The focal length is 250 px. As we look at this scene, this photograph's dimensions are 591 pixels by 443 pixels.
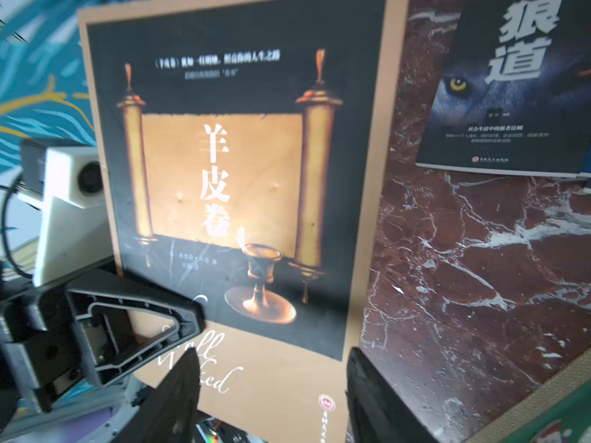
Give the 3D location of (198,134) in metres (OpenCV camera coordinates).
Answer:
(-0.046, -0.038, 0.112)

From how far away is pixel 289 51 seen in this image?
9.5 cm

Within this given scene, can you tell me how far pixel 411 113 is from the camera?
0.383 metres

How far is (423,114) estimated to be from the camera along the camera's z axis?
14.72 inches

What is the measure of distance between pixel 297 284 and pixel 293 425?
0.267 feet

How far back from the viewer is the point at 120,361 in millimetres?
142

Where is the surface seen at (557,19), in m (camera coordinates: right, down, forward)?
(0.280, -0.203, 0.297)

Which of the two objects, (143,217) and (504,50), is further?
(504,50)

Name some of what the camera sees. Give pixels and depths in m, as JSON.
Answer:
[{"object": "wolf-cover book", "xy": [525, 85], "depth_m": 0.303}]

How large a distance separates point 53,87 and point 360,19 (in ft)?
1.783

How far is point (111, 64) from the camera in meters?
0.113

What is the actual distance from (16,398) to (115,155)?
20.3cm

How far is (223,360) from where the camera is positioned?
0.141 m

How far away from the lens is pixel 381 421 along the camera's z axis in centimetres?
6.9

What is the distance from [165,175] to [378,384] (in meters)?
0.122

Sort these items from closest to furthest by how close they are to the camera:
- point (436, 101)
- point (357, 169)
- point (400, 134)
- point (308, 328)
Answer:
point (357, 169) → point (308, 328) → point (436, 101) → point (400, 134)

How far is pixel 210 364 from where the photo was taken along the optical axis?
0.472ft
